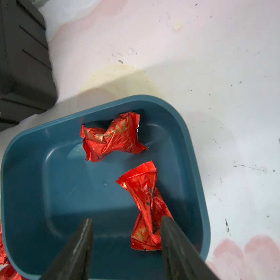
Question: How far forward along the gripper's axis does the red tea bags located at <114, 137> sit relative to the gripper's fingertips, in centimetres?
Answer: Around 9.5cm.

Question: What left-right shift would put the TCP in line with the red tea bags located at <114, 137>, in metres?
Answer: 0.014m to the left.

